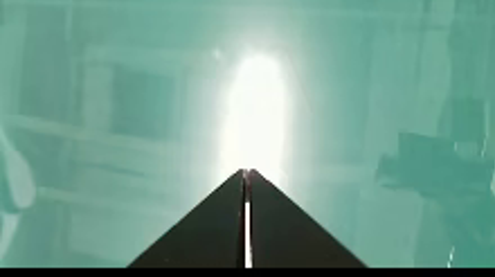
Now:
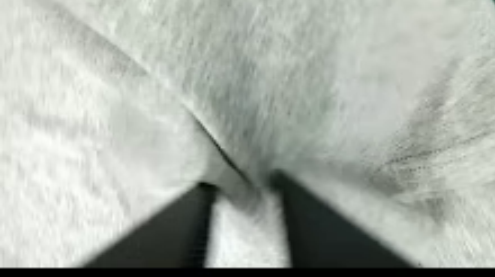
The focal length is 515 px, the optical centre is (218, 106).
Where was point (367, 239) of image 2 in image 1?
on the gripper
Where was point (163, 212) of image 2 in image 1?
on the gripper
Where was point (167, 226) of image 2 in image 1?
on the gripper
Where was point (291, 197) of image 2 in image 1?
on the gripper
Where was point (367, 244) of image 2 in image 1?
on the gripper
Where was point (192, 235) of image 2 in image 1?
on the gripper
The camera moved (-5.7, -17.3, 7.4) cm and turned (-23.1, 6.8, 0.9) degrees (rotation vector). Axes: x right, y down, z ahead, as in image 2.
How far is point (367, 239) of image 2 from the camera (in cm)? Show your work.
Same point in image 1: it moves with the camera, so can't triangulate
Depth ≈ 11.5 cm
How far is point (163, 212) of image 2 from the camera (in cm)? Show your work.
Same point in image 1: it moves with the camera, so can't triangulate
Depth ≈ 13.2 cm
